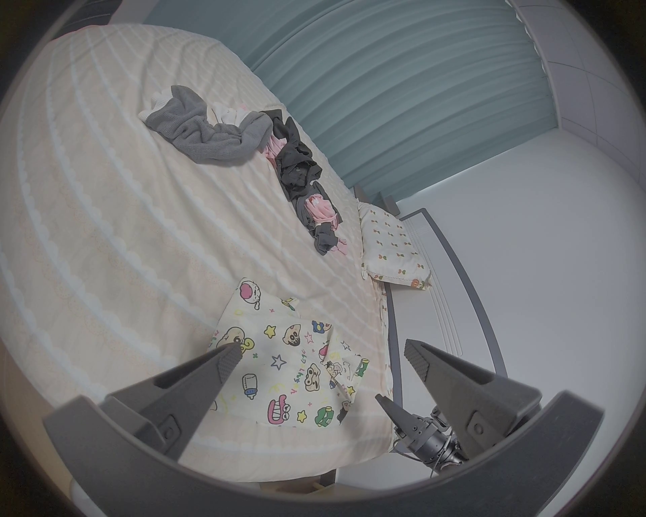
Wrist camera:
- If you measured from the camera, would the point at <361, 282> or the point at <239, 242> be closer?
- The point at <239, 242> is in front.
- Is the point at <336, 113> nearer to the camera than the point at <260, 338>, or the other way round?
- The point at <260, 338>.
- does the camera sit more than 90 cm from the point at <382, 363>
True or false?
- false
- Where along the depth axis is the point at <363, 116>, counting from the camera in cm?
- About 108.9 cm.
